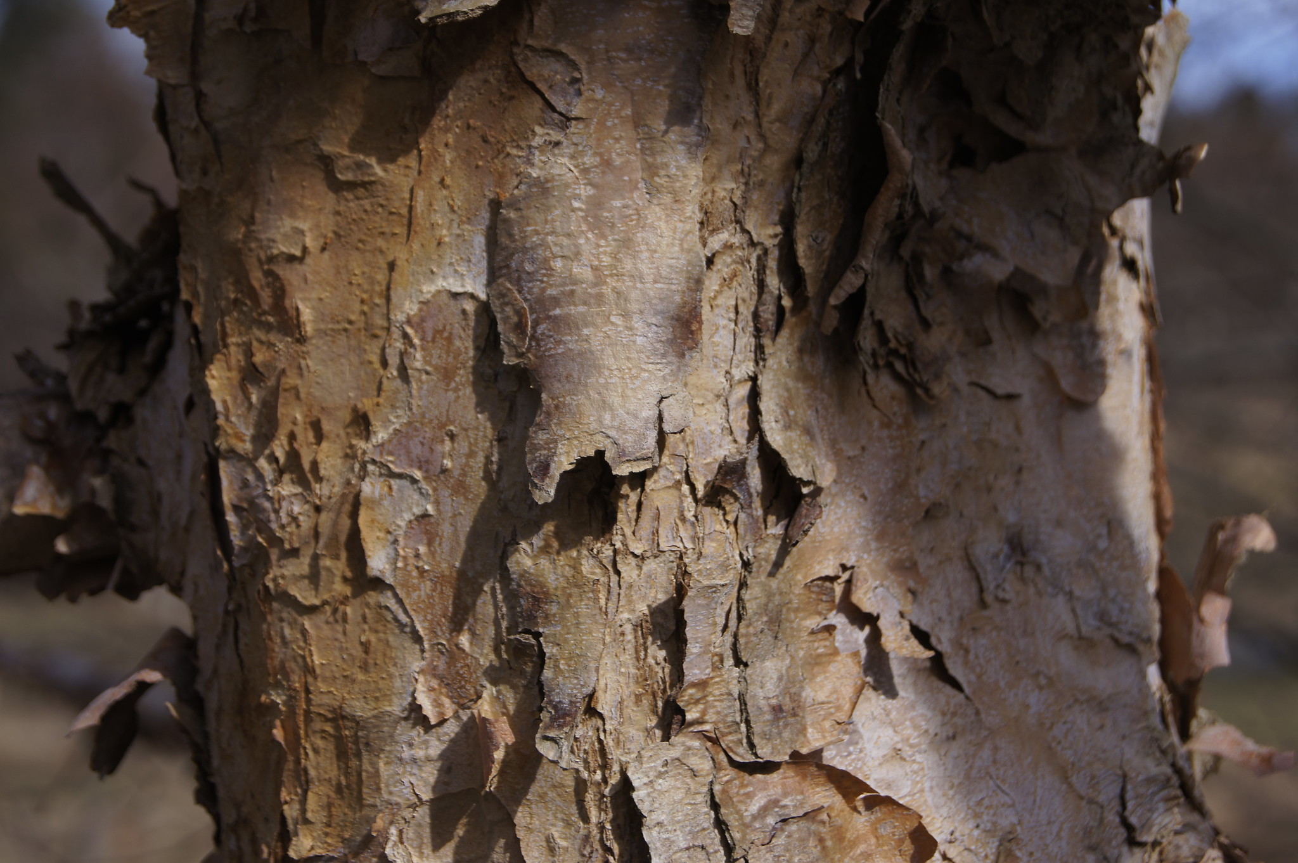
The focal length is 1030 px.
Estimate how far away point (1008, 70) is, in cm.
19.5
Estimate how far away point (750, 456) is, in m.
0.173
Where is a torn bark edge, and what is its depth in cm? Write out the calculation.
Pixel: (1202, 609)
Opposite edges: (1181, 739), (1238, 515)
Size in pixels = √((1238 − 1181)² + (739 − 515)²) = 231 px
True size ≈ 5.3 cm
Depth = focal length × true size / size in pixels = 1030 × 5.3 / 231 = 23.6 cm
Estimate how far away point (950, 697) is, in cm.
18.7
